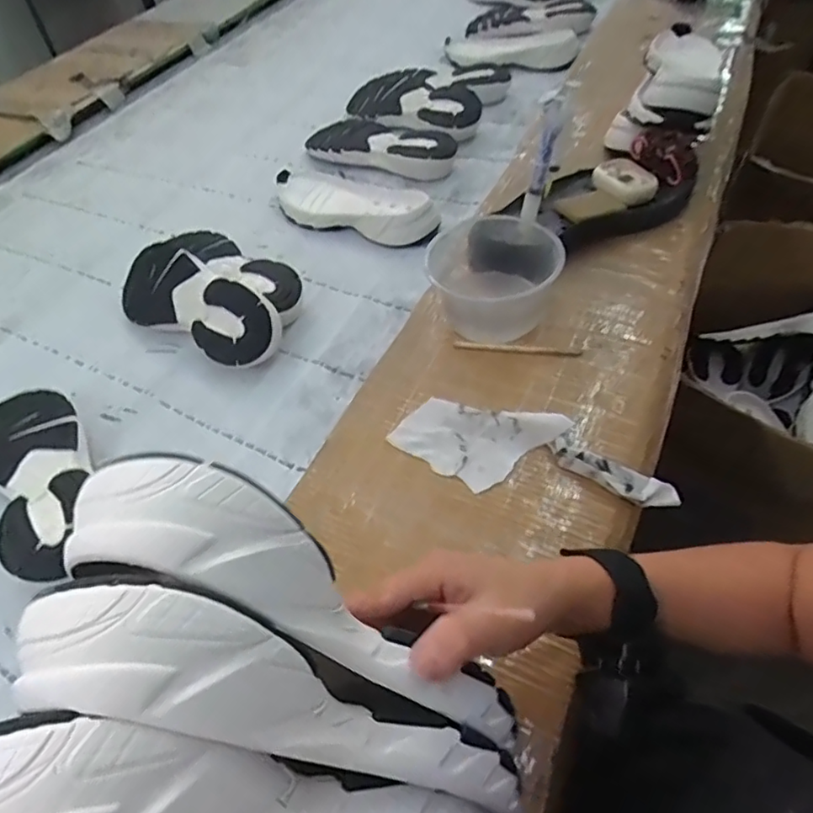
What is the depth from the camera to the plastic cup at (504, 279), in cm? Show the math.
Opposite edges: (425, 264), (564, 264)
Physical size across the view ≈ 14.6 cm
Apparent size = 564 - 425 = 139 px
Focal length ≈ 590 px
Distance = focal length * physical size / apparent size = 590 * 14.6 / 139 = 62.0 cm
